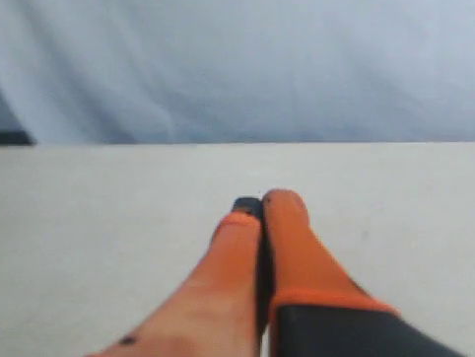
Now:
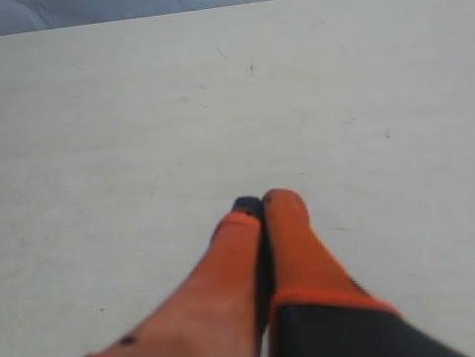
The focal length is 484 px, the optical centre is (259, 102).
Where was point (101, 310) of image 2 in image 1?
out of view
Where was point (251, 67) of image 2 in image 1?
[369, 230]
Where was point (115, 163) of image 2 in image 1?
hidden
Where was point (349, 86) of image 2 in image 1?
[466, 277]
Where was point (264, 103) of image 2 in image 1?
[382, 281]
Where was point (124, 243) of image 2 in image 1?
out of view
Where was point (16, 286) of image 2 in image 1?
out of view
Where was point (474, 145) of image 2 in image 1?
out of view
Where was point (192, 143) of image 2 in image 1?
hidden
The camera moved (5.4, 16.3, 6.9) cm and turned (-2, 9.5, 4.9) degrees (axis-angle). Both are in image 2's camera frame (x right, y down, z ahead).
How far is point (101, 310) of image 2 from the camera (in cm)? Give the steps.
Match in image 1: out of view, so can't triangulate
Estimated depth ≈ 31.4 cm
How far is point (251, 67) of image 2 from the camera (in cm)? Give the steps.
Match in image 1: (369, 230)
Lens distortion: small
Corrected for the turn = (369, 230) rotated by (2, -9.5, -4.9) degrees = (296, 203)
Disparity in y = 203 - 67 = 136 px
Pixels from centre = 203 - 102 = 101 px
Depth = (focal length · move down - pixels from centre · move ahead) / disparity = (484 · 16.3 - 101 · 6.9) / 136 = (7889.2 - 696.9) / 136 = 7192.3 / 136 = 52.9 cm
